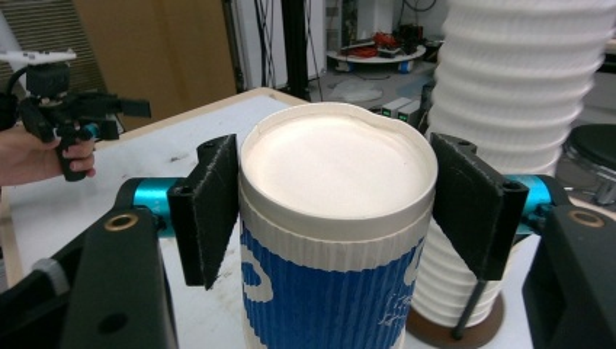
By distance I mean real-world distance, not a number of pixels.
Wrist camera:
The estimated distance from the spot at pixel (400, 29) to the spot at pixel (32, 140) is 3488 mm.
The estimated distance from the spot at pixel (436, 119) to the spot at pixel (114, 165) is 531 mm.
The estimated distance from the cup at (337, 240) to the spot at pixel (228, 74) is 2206 mm.
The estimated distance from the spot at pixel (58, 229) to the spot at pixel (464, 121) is 483 mm.
